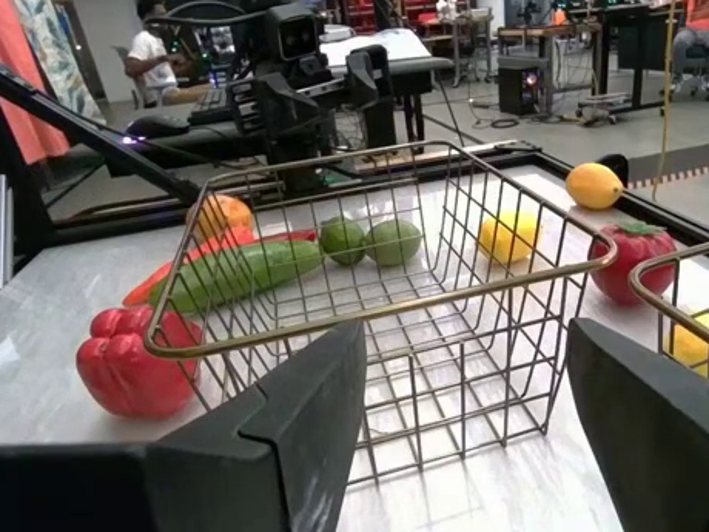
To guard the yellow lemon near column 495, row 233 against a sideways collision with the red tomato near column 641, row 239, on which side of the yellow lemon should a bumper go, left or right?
right
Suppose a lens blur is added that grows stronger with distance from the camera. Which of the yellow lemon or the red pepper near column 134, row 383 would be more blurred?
the yellow lemon
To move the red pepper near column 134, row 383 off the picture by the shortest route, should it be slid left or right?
left
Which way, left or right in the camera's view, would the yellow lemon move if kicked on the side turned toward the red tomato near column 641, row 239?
left
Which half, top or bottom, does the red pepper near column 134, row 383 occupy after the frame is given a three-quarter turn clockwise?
bottom
